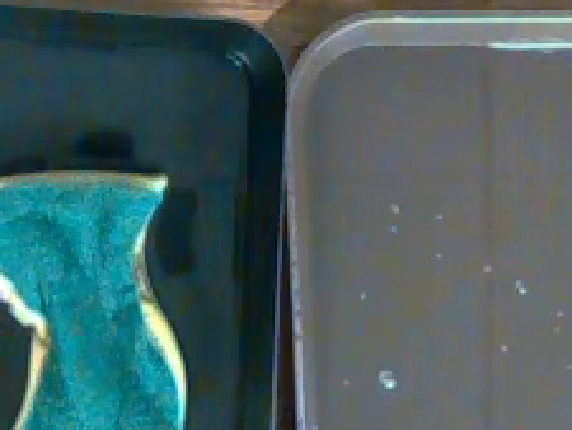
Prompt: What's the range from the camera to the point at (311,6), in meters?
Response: 0.371 m, roughly.

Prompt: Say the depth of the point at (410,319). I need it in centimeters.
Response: Close to 38.9 cm.

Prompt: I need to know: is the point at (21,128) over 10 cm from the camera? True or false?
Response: true

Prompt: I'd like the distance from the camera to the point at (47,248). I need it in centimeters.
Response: It's 32.3 cm away.

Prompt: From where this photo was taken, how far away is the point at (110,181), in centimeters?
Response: Somewhere near 32.9 cm.

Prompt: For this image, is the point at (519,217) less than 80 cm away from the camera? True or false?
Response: true

